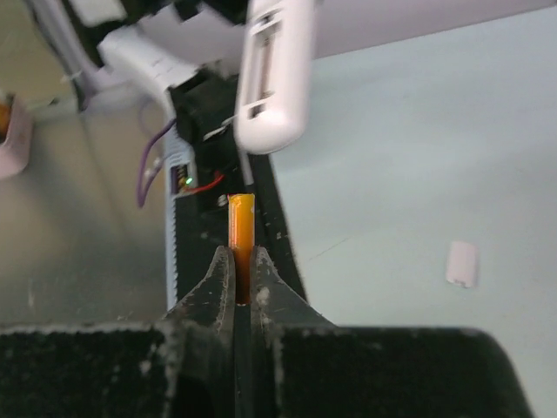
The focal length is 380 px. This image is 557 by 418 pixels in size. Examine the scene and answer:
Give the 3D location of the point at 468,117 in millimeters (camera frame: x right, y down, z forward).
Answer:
(279, -135, 577)

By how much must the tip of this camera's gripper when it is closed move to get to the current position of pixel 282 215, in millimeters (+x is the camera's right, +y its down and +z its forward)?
(18, -9, 352)

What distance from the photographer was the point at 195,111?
0.435 metres

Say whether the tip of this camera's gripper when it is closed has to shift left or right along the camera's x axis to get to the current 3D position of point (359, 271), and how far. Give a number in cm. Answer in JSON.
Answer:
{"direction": "right", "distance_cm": 10.5}

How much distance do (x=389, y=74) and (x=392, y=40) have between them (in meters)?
0.120

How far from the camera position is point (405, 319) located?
397 millimetres

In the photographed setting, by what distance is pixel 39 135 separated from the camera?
2.207ft

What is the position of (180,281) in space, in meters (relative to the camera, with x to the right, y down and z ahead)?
(-0.119, 0.088, 0.444)

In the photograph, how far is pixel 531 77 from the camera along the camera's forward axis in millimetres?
620

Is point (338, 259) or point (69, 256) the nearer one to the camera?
point (338, 259)

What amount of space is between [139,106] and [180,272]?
1.282 feet

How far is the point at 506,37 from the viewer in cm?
69.7

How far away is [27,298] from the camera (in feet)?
1.474

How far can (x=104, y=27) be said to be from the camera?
0.534 meters

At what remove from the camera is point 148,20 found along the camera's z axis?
687 mm

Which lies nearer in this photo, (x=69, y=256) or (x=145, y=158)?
(x=69, y=256)

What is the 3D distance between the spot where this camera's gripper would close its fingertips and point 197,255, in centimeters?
33.0

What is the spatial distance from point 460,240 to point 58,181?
59.1 cm

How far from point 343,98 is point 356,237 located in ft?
0.916

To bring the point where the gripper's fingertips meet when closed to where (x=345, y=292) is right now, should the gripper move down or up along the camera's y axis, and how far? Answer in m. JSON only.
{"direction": "down", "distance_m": 0.074}

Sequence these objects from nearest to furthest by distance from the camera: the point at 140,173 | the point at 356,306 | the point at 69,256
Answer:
the point at 356,306
the point at 69,256
the point at 140,173

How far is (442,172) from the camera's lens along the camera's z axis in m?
0.516

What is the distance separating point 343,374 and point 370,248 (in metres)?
0.435

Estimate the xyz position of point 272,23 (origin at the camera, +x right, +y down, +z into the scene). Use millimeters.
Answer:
(-3, -100, 203)

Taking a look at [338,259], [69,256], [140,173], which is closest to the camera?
[338,259]

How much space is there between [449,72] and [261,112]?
573 millimetres

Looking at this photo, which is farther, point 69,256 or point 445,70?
point 445,70
